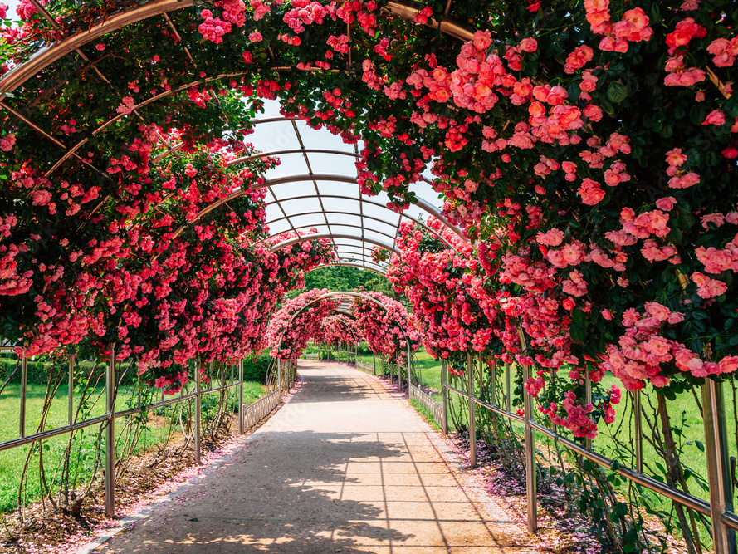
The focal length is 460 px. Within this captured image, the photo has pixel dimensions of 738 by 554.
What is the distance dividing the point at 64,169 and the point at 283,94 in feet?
5.42

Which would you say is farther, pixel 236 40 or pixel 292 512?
pixel 292 512

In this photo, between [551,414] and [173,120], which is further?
[173,120]

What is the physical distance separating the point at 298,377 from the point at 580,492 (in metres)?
20.4

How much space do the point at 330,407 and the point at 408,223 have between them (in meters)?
7.15

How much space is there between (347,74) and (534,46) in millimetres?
1221

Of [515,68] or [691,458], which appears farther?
[691,458]

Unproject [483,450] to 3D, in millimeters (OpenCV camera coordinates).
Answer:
(1653, 2508, 6744)

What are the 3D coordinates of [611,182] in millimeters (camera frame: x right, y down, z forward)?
(867, -339, 1678)

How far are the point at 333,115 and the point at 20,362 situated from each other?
10.5ft

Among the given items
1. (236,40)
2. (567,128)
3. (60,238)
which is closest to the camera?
(567,128)

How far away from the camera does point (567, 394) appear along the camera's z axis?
274 cm

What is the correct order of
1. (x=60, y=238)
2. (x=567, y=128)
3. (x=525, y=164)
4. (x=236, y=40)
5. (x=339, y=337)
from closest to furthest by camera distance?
(x=567, y=128), (x=525, y=164), (x=236, y=40), (x=60, y=238), (x=339, y=337)

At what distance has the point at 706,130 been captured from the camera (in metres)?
1.49

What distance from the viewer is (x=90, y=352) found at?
4357 millimetres

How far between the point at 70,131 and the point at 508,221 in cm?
290

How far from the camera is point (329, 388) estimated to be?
18413 mm

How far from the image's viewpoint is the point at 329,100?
8.97 ft

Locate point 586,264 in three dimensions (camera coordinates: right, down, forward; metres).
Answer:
(0.87, -0.05, 1.88)

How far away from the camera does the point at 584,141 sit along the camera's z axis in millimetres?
1852

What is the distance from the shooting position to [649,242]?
1.60m

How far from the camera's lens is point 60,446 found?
5.30m

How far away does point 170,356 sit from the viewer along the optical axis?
5.64m
